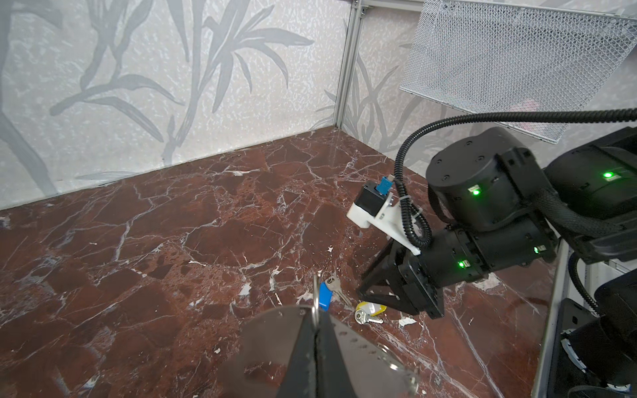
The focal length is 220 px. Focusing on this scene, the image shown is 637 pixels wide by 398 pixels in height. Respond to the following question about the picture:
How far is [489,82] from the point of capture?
525 mm

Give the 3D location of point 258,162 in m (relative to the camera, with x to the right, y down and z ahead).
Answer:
(-0.156, -0.089, 0.595)

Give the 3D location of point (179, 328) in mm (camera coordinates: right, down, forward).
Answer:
(-176, 156, 284)

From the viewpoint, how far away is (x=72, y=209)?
0.399m

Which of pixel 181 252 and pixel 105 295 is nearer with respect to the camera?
pixel 105 295

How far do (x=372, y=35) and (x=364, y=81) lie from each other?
12.2 cm

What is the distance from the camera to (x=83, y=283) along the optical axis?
0.309 metres

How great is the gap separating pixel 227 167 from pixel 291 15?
0.414 metres

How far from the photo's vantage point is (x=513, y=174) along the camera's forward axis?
0.566 ft

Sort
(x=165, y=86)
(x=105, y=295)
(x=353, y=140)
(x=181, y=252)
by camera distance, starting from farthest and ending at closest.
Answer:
(x=353, y=140) → (x=165, y=86) → (x=181, y=252) → (x=105, y=295)

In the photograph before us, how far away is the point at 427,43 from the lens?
0.580 m

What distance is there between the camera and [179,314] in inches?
11.68

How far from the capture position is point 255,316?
308 millimetres

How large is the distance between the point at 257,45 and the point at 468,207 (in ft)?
1.983

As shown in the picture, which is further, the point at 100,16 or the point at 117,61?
the point at 117,61

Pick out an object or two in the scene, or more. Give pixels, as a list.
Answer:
- thin metal ring (315, 296)
- yellow key (368, 308)

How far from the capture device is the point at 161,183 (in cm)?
47.9

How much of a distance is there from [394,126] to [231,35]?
532mm
